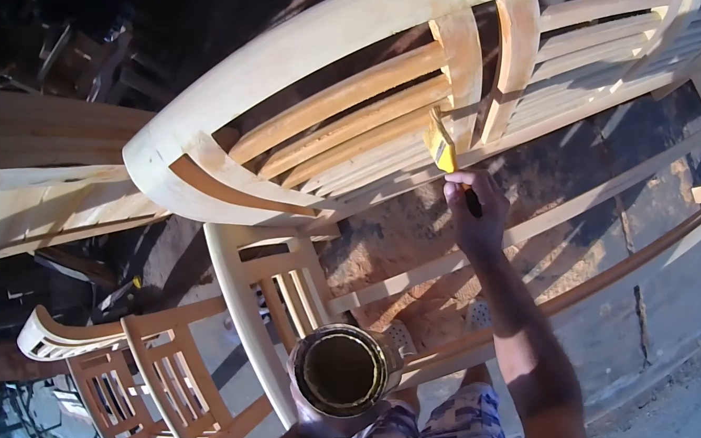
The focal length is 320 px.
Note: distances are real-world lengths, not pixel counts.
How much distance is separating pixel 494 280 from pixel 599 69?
21.27 inches

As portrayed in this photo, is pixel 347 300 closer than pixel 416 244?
Yes

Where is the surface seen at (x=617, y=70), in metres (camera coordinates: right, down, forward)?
(0.622, -0.358, 0.512)

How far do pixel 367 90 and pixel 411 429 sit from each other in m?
0.795

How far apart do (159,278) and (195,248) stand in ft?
1.262

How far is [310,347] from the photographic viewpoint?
0.341 m

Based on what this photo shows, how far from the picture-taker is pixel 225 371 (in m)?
1.484

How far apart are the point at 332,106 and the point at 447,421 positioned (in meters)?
0.721

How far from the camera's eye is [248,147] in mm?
422

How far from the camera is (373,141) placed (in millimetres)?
513

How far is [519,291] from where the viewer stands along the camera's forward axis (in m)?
0.372

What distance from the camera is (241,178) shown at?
477 mm

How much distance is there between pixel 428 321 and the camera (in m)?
1.213

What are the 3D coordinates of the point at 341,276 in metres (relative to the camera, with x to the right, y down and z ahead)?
(-0.039, 0.236, 1.309)

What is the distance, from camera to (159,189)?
448 millimetres

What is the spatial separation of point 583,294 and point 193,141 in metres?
0.972

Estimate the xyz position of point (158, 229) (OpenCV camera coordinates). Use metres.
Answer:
(-1.246, 0.073, 1.815)

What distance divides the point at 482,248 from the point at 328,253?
38.76 inches

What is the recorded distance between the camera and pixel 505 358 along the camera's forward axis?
0.365 m
